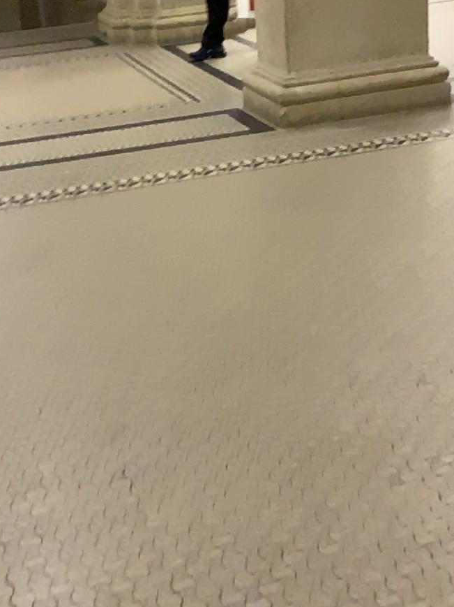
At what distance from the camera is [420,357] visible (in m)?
3.18

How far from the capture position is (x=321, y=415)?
291 centimetres

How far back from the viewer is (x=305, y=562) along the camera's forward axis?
2316 mm

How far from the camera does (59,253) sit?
4.26 metres

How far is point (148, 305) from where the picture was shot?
3.71 m

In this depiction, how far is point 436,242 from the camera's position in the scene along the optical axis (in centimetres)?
403

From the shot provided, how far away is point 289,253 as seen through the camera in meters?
4.07

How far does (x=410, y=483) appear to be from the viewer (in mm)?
2570

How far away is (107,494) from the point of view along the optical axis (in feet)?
8.60
